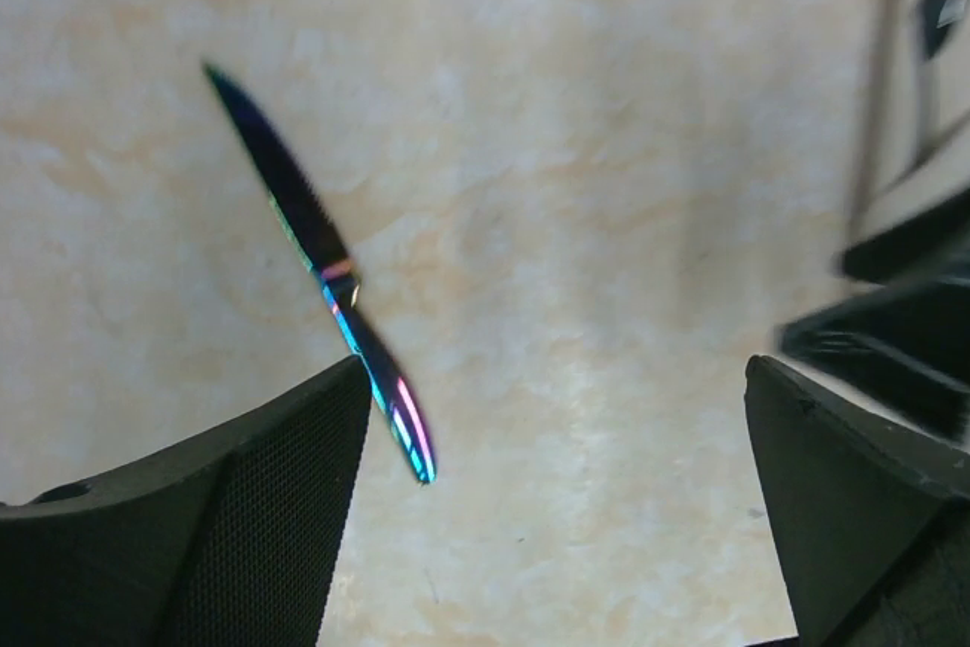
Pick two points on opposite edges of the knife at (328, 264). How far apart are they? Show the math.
Actual size ≈ 20.4 cm
Opposite edges: (230, 78), (435, 466)
Size in the image = √((435 - 230)² + (466 - 78)²) = 439 px
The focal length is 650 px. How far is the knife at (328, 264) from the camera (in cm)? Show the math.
Distance = focal length × actual size / size in the image = 650 × 20.4 / 439 = 30.2 cm
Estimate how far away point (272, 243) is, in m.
0.293
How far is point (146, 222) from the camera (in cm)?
27.6
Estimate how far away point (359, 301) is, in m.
0.305
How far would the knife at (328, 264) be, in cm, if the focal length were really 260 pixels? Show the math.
Distance = focal length × actual size / size in the image = 260 × 20.4 / 439 = 12.1 cm
